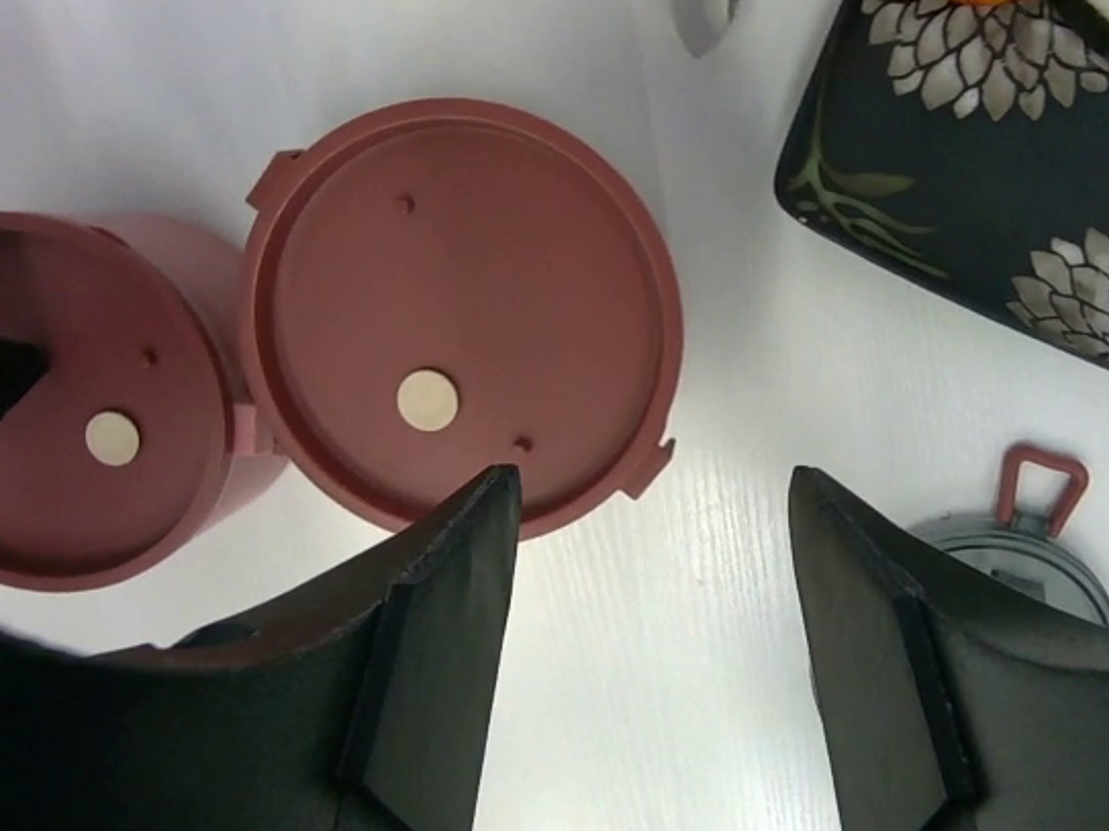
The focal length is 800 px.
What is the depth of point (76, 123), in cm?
34.0
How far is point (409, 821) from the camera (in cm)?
8.5
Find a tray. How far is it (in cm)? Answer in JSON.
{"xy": [1087, 201], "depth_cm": 33.0}
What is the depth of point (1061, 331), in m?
0.33
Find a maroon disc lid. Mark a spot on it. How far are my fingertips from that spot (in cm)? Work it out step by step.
Where the fingertips would meet: at (652, 486), depth ~ 14.9 cm
Maroon disc lid: at (460, 311), depth ~ 26.4 cm
Ahead = object depth - fingertip depth = 26.4 - 14.9 = 11.5 cm
Right of the fingertips ~ -6.5 cm
Down from the fingertips ~ -4.3 cm
Total distance = sqrt(ahead**2 + right**2 + down**2) = sqrt(11.5**2 + (-6.5)**2 + (-4.3)**2) = 13.9 cm
